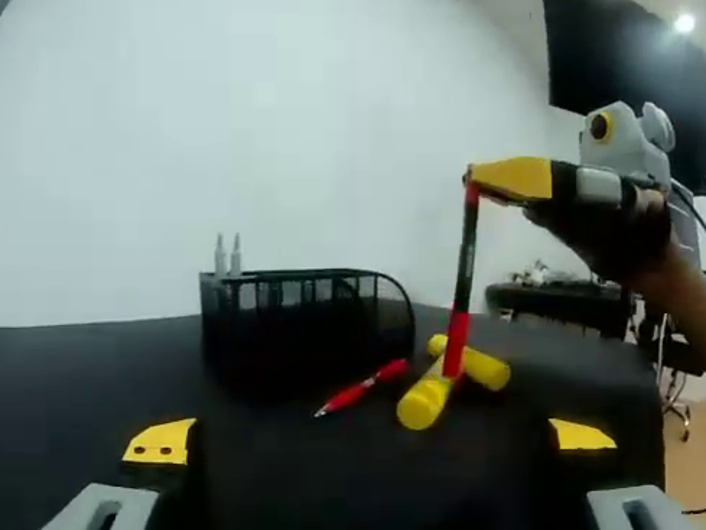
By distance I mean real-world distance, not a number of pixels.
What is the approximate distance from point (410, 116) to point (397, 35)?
1.074 feet

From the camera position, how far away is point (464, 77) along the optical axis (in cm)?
105.2

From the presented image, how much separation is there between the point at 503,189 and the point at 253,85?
638 millimetres

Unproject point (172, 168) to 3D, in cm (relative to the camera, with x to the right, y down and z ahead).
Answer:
(-35.0, -19.2, 49.8)

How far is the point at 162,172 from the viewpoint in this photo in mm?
486

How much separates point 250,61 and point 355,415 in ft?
2.372

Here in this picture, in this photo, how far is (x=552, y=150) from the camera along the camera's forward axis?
1694 millimetres

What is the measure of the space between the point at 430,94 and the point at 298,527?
1147mm

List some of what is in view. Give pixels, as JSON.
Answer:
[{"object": "dark table", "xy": [38, 377]}, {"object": "black mesh holder", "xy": [298, 312]}, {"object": "pen", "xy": [461, 283]}]

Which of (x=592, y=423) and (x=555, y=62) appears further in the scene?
(x=555, y=62)

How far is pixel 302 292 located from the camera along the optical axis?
0.336 m

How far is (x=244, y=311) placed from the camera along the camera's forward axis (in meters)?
0.289

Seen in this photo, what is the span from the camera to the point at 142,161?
0.455 meters

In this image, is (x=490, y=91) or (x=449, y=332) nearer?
(x=449, y=332)

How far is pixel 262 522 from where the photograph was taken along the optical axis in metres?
0.101

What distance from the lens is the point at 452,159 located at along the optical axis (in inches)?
40.40

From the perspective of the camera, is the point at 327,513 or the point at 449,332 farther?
the point at 449,332

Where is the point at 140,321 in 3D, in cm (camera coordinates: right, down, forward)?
(-39.3, 9.3, 45.7)
